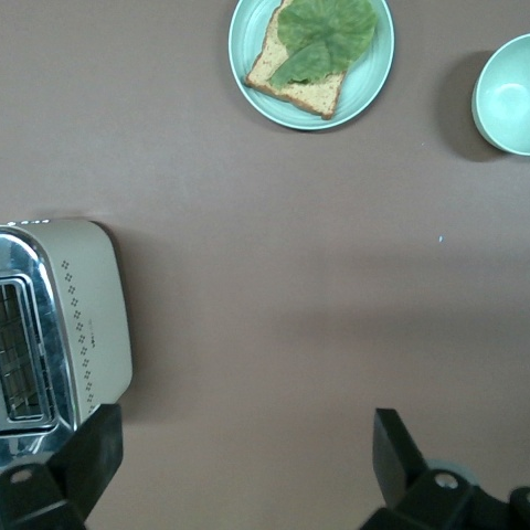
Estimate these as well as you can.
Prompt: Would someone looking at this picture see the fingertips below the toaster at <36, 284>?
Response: Yes.

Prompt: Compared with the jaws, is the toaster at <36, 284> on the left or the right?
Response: Compared with the jaws, the toaster at <36, 284> is off to the left.

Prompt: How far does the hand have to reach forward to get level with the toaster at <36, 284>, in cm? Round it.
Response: The toaster at <36, 284> lies ahead of the gripper tips, along the gripper axis, by 24 cm.

